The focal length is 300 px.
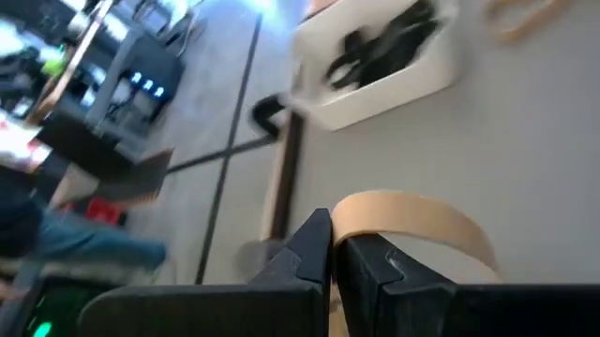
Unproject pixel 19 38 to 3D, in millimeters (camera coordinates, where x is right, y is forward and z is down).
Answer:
(-2374, 2522, -1111)

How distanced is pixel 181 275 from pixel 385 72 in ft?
6.287

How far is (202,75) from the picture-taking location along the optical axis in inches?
113.57

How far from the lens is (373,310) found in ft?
0.203

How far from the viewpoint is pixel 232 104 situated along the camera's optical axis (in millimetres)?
2322

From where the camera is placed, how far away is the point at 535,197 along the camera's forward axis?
0.786 feet

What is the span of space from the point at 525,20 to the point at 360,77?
0.561 feet

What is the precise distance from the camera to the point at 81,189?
3.111 metres

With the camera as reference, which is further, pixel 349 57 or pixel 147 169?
pixel 147 169

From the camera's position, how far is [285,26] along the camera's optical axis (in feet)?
7.486

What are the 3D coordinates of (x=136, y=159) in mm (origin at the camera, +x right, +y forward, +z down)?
(-1658, 3009, -117)

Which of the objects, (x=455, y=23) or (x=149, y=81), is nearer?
(x=455, y=23)

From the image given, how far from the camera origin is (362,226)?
0.278ft

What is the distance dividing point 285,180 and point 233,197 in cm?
152.3

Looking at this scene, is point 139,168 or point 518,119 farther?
point 139,168

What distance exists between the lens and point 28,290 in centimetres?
187.9

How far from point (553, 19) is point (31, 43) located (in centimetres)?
356.0

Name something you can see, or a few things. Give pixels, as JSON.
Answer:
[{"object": "tan band", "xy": [412, 220]}]
